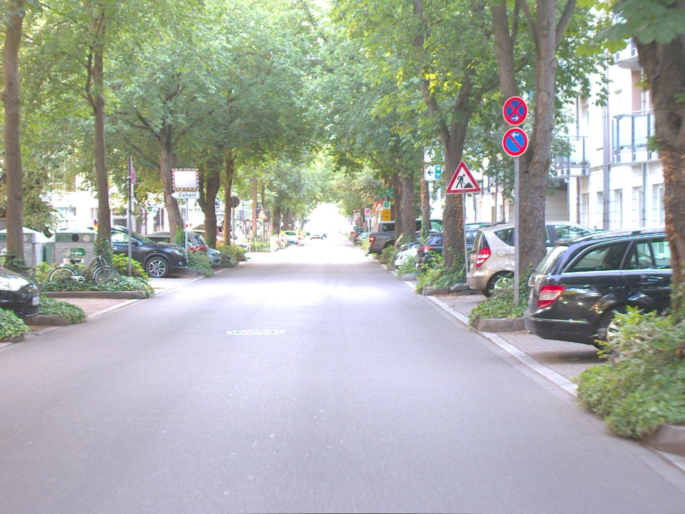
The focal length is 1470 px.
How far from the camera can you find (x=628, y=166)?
45608mm

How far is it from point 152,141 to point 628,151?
1786 cm

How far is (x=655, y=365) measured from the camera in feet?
35.7

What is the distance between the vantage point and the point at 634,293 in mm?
16013

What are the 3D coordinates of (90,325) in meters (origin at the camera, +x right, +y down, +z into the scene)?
(-4.23, 1.14, 24.64)

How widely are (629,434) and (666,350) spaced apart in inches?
28.9

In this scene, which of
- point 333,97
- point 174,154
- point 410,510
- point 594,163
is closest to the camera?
point 410,510

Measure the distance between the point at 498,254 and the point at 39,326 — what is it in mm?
11159

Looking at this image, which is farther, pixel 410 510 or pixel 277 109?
pixel 277 109

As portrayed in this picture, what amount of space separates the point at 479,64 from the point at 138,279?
9843 mm

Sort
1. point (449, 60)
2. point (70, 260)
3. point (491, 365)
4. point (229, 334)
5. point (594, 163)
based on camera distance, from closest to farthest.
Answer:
point (491, 365) < point (229, 334) < point (449, 60) < point (70, 260) < point (594, 163)

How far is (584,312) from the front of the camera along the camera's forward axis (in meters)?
16.1

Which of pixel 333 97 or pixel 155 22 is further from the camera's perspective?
pixel 333 97

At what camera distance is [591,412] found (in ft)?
38.5

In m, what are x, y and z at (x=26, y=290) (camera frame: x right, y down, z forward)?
(-4.74, 0.49, 21.99)

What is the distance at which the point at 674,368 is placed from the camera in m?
11.1

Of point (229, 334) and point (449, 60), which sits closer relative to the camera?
point (229, 334)

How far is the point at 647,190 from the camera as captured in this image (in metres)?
43.3

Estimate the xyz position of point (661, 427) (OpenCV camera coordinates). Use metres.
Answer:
(2.14, 1.14, 9.84)

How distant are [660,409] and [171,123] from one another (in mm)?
43749

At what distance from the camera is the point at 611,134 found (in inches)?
1931

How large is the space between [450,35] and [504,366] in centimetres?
1453

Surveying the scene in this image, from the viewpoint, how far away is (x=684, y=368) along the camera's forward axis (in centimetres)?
1103
